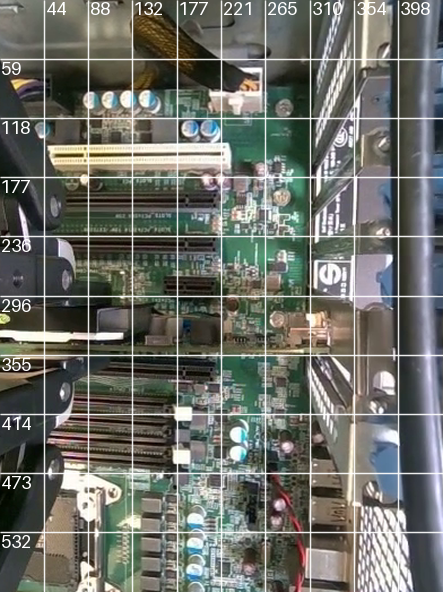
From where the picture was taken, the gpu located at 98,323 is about 13.6 cm away.
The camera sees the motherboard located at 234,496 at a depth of 22.4 cm.
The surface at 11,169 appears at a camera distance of 8.9 cm.
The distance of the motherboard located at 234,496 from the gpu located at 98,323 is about 13.5 cm.
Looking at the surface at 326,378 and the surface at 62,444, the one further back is the surface at 62,444.
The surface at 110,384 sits 22.5 cm from the camera.
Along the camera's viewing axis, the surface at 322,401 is 14.6 cm out.
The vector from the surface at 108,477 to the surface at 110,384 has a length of 4.9 cm.
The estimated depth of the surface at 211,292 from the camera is 21.4 cm.
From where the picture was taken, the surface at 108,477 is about 22.9 cm away.
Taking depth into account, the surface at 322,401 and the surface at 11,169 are 11.2 cm apart.
